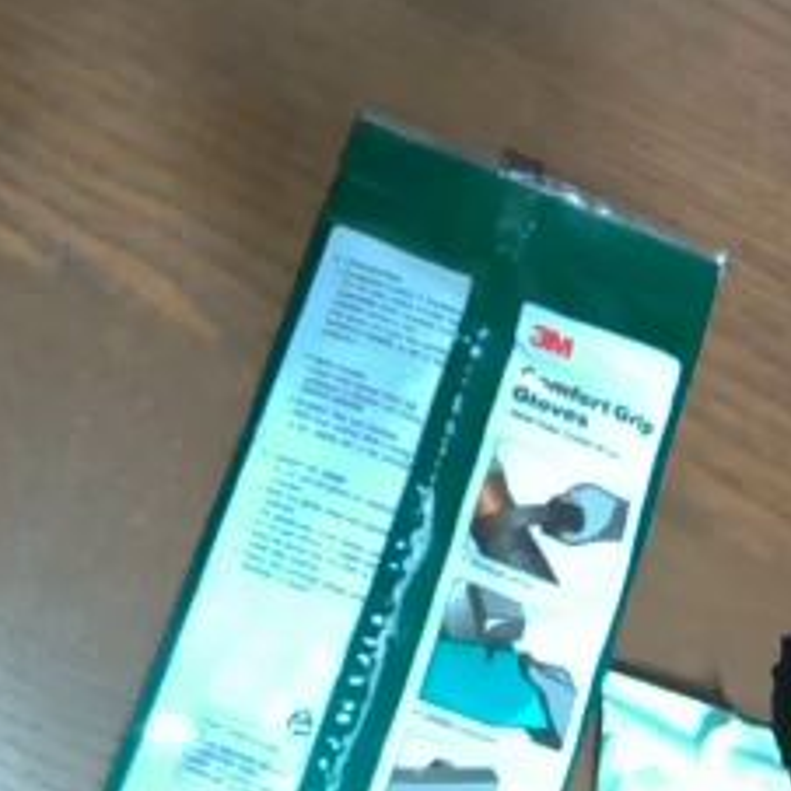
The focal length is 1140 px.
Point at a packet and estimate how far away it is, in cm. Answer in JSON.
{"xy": [351, 740], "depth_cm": 34.3}
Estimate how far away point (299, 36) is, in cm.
40.9
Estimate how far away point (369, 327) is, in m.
0.38
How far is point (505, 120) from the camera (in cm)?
41.4
